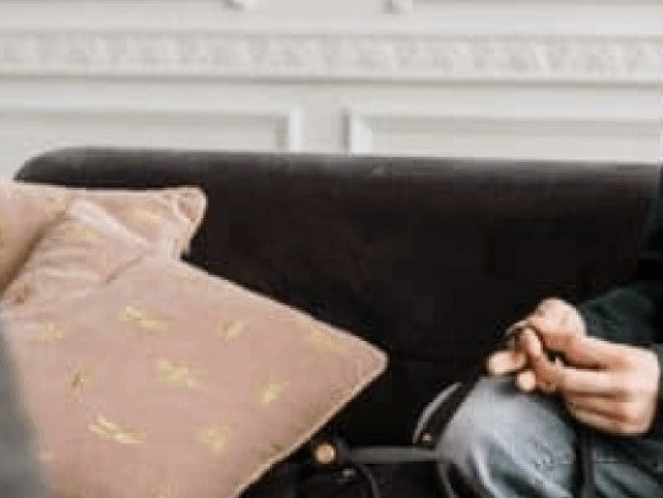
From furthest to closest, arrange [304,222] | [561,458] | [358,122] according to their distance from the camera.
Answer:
[358,122] > [304,222] > [561,458]

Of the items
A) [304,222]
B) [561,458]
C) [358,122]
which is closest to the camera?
[561,458]

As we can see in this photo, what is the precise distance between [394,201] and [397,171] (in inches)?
2.0

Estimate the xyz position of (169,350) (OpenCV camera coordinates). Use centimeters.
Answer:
(-17, 11, 298)

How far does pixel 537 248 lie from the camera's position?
315cm

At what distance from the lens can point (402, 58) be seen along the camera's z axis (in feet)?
15.2

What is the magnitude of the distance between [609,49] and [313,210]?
4.48 feet

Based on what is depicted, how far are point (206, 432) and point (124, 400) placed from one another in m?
0.10

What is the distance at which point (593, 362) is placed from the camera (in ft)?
8.92

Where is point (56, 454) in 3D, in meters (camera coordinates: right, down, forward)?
(-0.28, 0.21, 2.88)

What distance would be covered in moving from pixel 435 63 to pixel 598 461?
194 centimetres

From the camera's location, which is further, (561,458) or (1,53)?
(1,53)

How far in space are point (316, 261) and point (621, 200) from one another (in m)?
0.36

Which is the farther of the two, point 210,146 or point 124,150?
point 210,146

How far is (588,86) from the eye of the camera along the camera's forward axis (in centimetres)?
453

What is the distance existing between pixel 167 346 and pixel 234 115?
1812 mm

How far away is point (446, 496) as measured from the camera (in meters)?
2.61

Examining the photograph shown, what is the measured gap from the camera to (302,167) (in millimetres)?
3307

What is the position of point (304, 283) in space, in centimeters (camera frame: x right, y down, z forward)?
(-3, 4, 325)

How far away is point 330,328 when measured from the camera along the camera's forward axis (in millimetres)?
3111

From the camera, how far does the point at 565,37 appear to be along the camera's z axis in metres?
4.53

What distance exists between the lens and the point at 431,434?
2.94 metres
